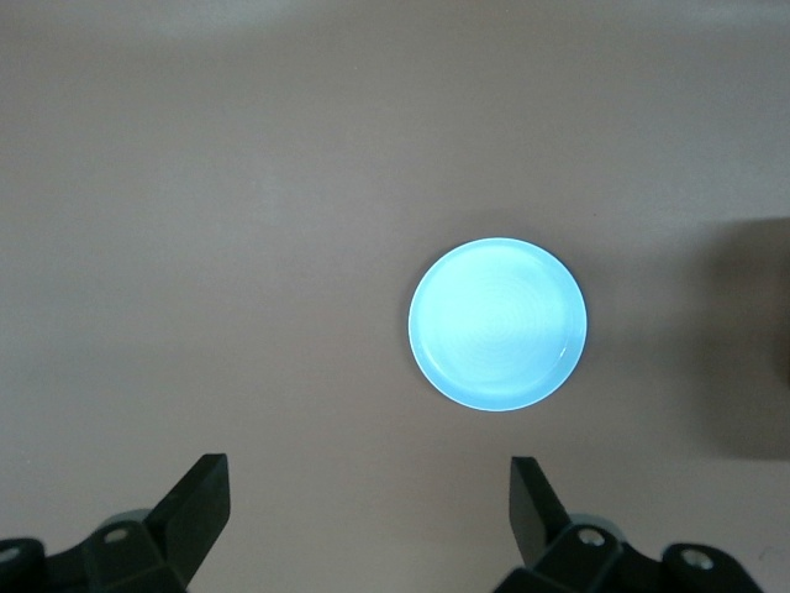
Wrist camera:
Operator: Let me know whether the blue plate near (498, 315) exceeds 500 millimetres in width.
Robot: nope
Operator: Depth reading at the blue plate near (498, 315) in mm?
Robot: 512 millimetres
